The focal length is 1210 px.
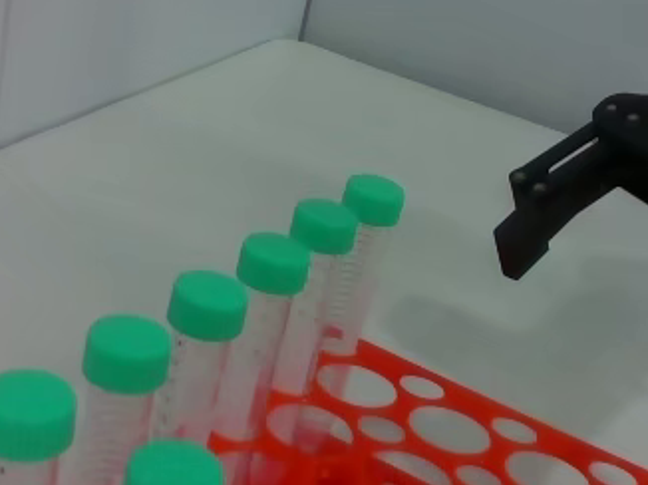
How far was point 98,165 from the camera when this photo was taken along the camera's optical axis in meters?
0.665

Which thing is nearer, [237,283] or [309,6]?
[237,283]

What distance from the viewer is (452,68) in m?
0.955

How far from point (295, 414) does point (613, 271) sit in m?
0.350

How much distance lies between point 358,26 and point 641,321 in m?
0.410

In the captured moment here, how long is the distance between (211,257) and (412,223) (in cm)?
14.7

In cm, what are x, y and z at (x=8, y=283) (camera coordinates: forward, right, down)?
(53.0, -13.8, 1.8)

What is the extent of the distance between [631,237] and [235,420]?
0.449 metres

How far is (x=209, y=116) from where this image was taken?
0.771 metres

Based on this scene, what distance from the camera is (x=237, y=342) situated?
1.165 ft

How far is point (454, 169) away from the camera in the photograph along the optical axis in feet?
2.604

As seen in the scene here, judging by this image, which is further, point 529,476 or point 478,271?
point 478,271

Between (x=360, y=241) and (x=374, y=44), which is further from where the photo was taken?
(x=374, y=44)

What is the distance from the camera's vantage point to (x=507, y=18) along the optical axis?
0.926m

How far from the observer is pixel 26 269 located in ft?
1.792

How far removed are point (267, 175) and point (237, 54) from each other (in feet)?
0.701

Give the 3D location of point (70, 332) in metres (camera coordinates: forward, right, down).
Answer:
(0.508, -0.106, 0.038)

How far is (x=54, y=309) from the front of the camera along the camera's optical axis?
52.1 centimetres

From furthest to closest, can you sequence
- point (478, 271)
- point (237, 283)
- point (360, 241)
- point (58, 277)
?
1. point (478, 271)
2. point (58, 277)
3. point (360, 241)
4. point (237, 283)

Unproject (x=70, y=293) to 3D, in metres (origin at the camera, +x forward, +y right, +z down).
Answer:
(0.536, -0.112, 0.023)

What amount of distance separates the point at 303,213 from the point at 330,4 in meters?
0.612

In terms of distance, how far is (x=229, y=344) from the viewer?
329 mm

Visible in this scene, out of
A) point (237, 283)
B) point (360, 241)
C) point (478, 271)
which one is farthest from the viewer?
point (478, 271)
